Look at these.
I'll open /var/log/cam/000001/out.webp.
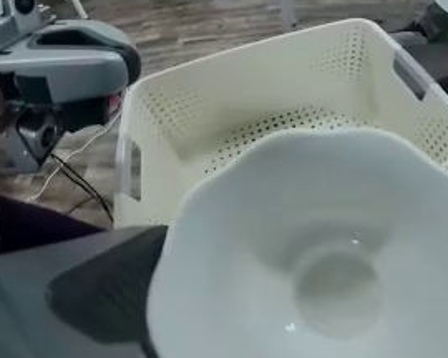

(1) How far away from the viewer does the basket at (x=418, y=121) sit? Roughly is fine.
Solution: Its depth is about 23 centimetres.
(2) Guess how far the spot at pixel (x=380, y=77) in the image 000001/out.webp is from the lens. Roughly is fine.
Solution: It's 28 centimetres away.
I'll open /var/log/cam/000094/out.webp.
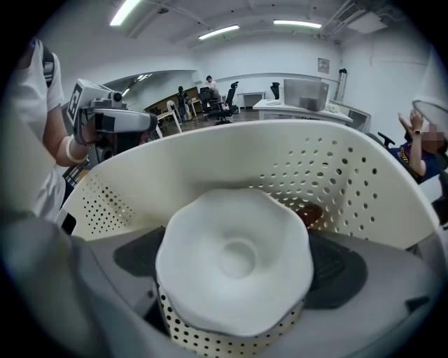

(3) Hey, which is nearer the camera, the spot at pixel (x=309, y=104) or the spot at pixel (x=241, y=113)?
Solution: The spot at pixel (x=309, y=104) is nearer the lens.
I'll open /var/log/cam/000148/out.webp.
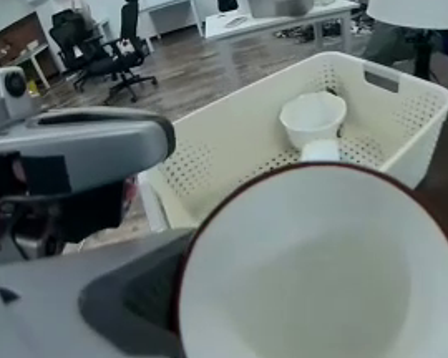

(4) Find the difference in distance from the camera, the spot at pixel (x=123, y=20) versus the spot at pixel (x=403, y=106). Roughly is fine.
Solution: The spot at pixel (x=123, y=20) is 226 centimetres farther back.
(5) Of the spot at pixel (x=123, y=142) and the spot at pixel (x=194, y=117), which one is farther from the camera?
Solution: The spot at pixel (x=194, y=117) is the more distant one.
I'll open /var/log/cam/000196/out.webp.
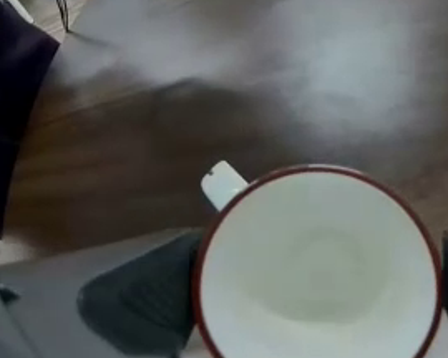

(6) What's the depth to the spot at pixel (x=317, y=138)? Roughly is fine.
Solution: 17 centimetres or so.
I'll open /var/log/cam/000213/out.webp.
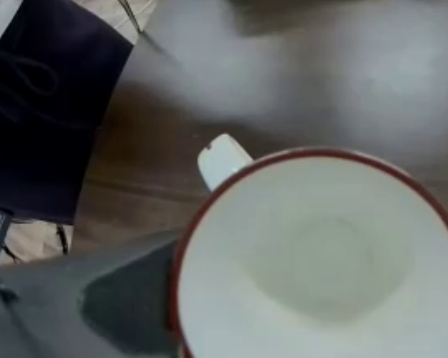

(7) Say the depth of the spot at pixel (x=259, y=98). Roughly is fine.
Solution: Close to 27 centimetres.
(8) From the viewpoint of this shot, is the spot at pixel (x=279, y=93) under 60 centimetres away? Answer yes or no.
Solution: Yes
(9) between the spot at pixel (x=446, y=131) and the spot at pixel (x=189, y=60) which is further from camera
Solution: The spot at pixel (x=189, y=60) is more distant.
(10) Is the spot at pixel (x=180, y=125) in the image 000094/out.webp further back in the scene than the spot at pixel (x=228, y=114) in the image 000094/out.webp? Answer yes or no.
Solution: Yes
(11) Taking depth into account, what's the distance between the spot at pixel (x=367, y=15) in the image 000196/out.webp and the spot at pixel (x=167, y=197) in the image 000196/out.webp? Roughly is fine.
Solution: I get 26 centimetres.
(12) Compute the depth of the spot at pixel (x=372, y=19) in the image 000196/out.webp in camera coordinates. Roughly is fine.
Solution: Its depth is about 18 centimetres.
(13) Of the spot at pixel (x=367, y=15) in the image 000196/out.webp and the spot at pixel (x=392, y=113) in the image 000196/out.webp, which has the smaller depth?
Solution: It looks like the spot at pixel (x=392, y=113) in the image 000196/out.webp is nearer.
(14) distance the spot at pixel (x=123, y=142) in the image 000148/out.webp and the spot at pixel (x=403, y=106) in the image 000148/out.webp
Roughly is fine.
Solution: My estimate is 34 centimetres.
